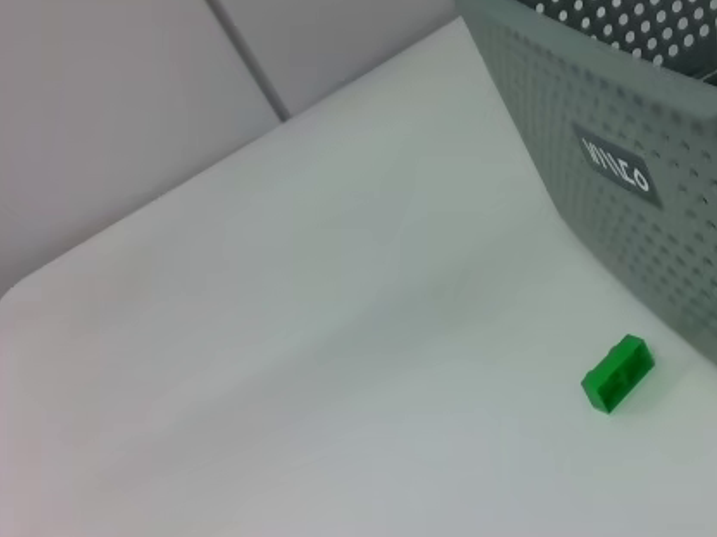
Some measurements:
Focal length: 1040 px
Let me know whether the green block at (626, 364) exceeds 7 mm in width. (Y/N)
Y.
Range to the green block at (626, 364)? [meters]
0.428 m.
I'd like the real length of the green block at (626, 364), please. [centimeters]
3.2 cm.
